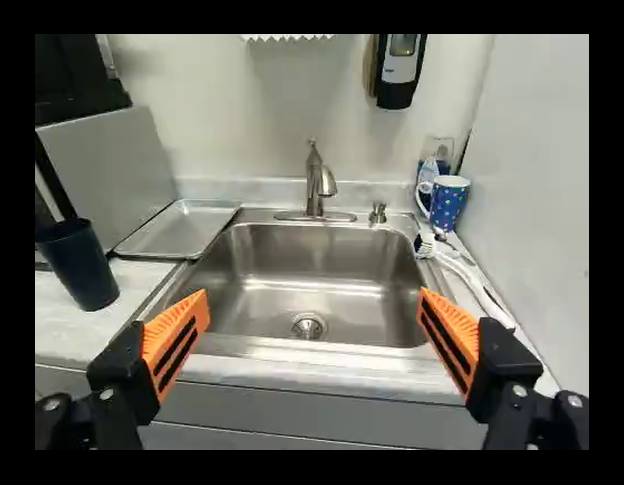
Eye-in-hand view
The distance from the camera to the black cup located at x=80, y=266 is 0.470 metres.
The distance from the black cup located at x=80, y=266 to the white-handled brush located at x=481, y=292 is 0.749 metres.
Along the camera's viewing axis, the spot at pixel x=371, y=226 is 0.796 metres out.
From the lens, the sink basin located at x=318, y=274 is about 0.871 metres away.
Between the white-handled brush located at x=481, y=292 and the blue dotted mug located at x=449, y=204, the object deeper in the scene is the blue dotted mug.
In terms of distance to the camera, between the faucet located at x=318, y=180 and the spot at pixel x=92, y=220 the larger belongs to the faucet located at x=318, y=180.
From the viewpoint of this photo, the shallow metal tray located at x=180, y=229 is 0.787 metres away.
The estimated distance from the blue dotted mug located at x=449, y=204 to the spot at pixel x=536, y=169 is 0.241 metres.
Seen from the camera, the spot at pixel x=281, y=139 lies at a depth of 0.828 metres.
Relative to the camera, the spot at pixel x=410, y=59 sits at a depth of 0.601 metres.
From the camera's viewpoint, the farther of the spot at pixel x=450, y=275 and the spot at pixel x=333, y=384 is the spot at pixel x=450, y=275.
